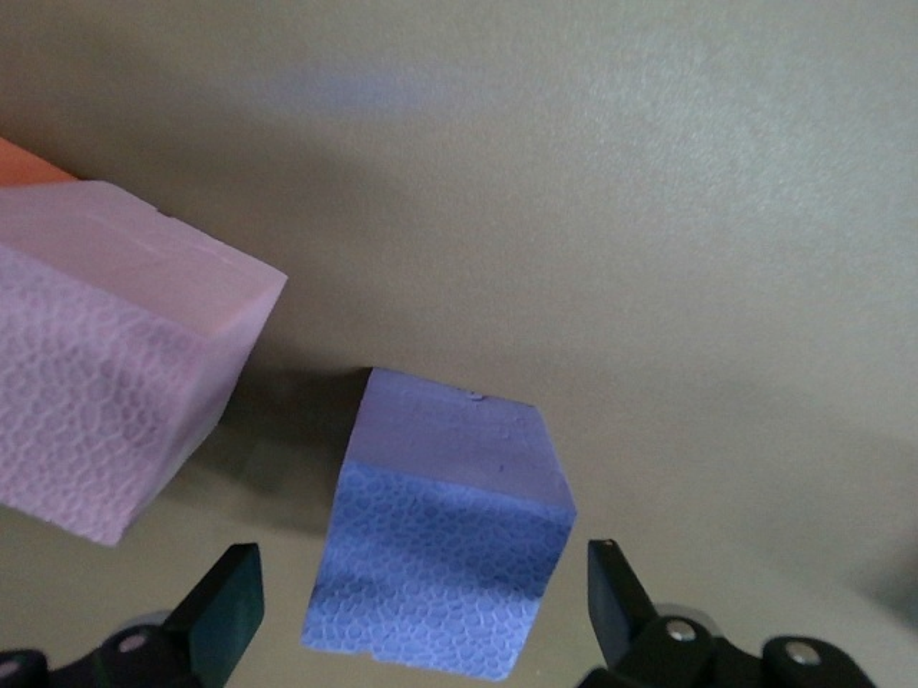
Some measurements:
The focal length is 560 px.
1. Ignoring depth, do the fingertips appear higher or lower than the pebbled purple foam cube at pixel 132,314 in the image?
lower
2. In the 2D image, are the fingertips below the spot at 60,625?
no
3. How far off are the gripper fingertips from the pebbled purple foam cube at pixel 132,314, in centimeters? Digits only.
10.1
